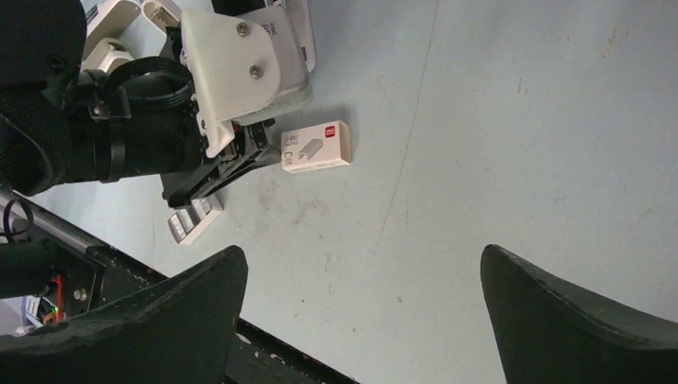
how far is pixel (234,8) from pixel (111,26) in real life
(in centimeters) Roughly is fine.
36 cm.
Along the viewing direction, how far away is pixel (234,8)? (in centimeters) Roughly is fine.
18 cm.
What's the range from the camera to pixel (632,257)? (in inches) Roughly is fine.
9 in.
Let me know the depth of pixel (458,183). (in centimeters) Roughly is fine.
27 cm.
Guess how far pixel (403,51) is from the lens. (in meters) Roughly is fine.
0.30 m.
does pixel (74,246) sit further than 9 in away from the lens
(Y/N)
Y.
